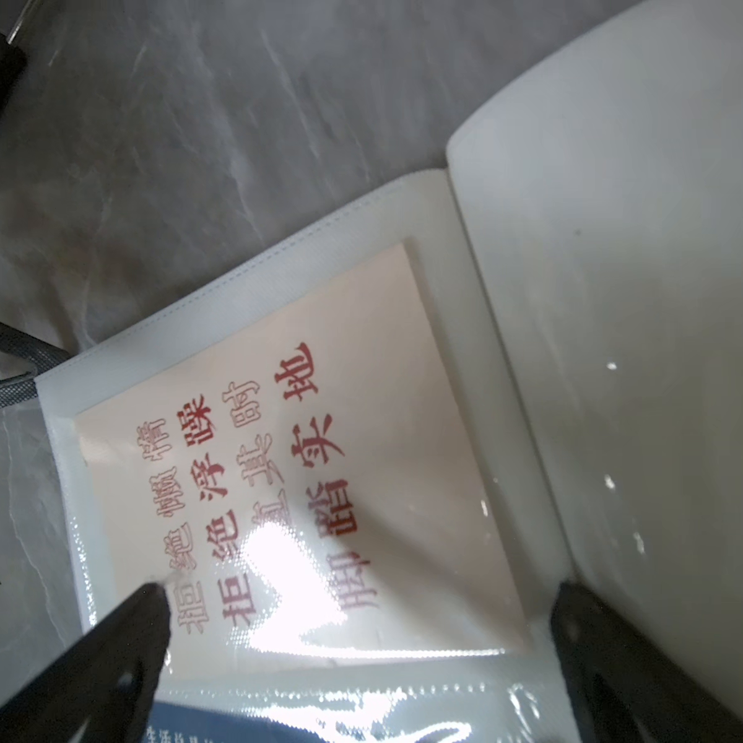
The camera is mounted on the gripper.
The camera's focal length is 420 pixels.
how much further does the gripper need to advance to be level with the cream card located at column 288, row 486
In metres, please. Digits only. 0.022
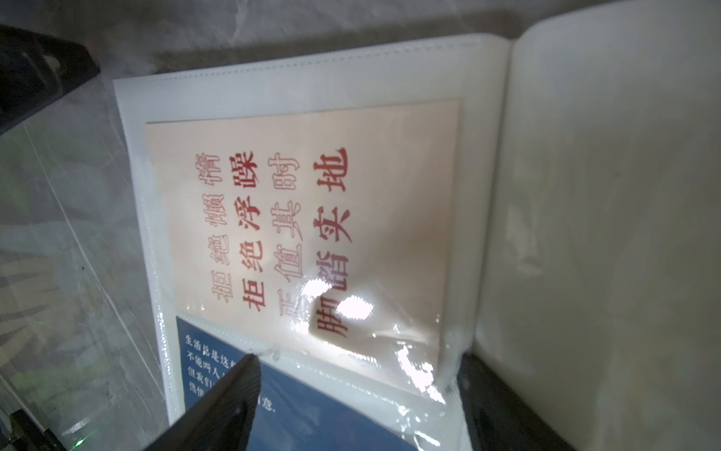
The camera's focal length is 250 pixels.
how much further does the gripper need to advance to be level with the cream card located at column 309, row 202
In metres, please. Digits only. 0.028
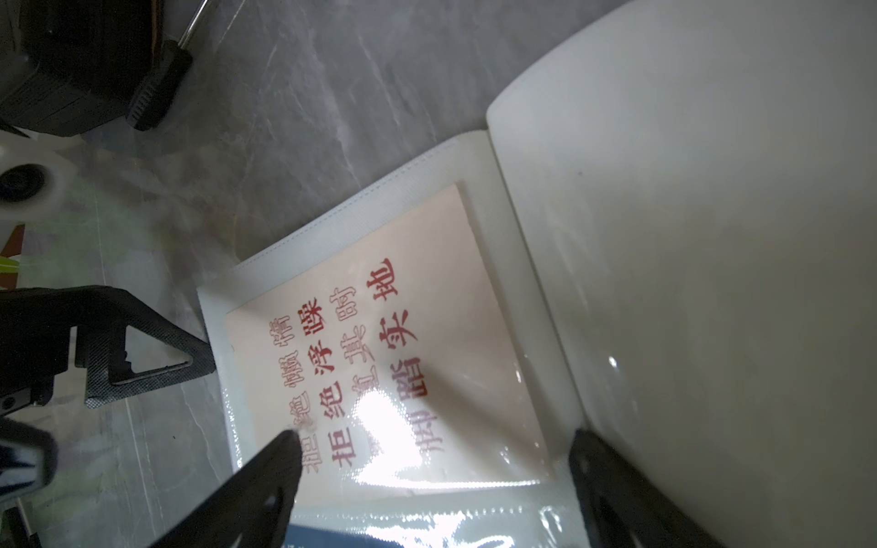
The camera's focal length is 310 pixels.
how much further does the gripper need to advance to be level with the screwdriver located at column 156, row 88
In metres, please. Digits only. 0.134
